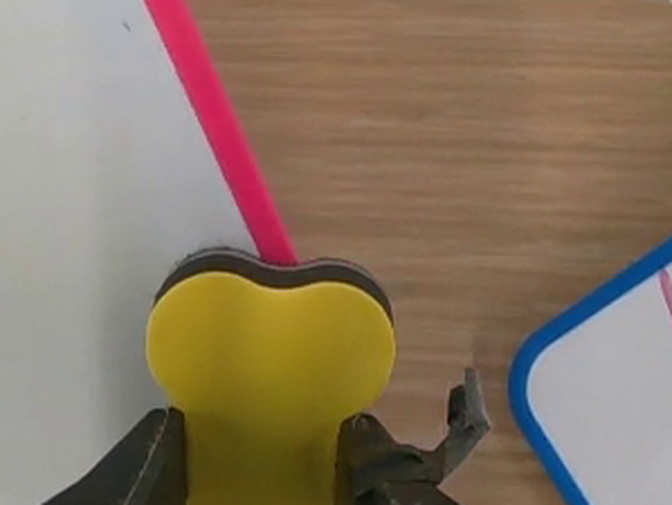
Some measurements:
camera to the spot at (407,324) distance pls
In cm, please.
29.1 cm
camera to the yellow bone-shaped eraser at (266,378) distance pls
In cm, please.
13.3 cm
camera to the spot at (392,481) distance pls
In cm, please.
10.7 cm
